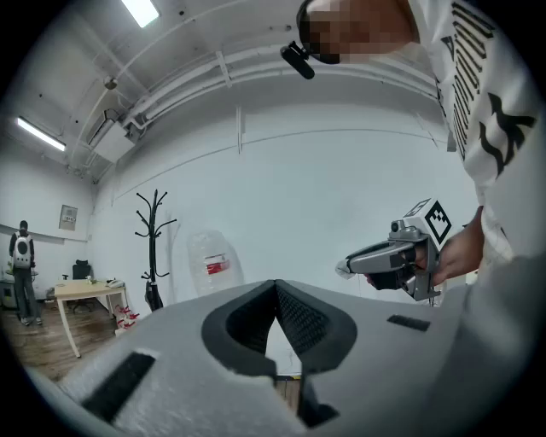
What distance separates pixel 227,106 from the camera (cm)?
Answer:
128.8cm.
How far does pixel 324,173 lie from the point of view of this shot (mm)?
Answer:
955mm.
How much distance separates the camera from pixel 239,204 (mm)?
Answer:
1002mm.
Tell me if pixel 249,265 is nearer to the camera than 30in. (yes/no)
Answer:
No.
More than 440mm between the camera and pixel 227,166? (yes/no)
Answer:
Yes.
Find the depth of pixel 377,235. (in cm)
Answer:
81.1cm.
